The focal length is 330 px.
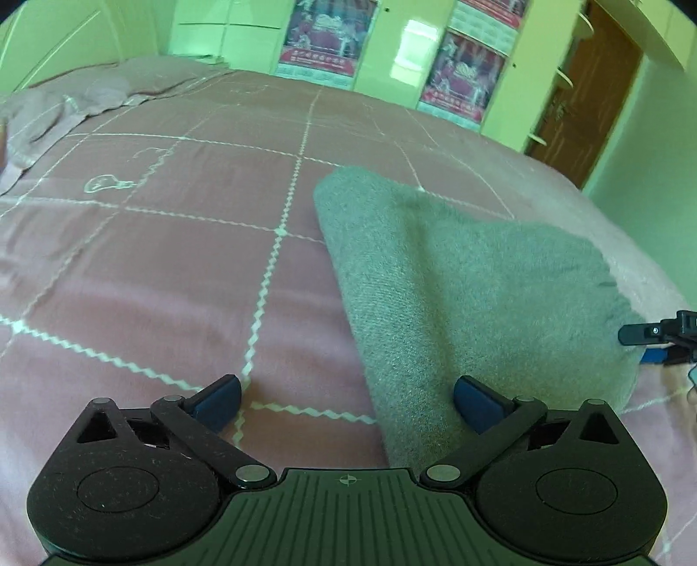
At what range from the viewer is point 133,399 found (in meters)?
0.122

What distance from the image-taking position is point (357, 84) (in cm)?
130.1

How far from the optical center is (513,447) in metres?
0.072

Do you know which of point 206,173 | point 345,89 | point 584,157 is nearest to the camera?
point 206,173

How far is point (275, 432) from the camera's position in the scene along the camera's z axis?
13.5cm

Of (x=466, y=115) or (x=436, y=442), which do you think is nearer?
(x=436, y=442)

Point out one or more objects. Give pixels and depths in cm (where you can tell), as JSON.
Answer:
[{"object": "grey pants", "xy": [458, 283]}, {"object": "bed", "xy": [174, 270], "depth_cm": 18.4}]

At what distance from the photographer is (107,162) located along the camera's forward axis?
247 mm

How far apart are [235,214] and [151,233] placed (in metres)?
0.068

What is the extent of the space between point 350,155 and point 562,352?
0.348m

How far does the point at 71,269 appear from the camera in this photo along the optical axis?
15.6 centimetres

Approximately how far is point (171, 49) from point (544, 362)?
5.782 ft

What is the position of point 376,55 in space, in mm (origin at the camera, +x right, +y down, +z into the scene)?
(126, -1147, 1200)

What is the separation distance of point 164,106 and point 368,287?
1.697ft

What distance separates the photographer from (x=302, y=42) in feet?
3.658

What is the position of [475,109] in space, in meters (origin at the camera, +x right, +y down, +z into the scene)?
(0.669, -1.025, 1.421)

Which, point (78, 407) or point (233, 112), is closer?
point (78, 407)

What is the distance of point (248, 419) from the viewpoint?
13.5 cm
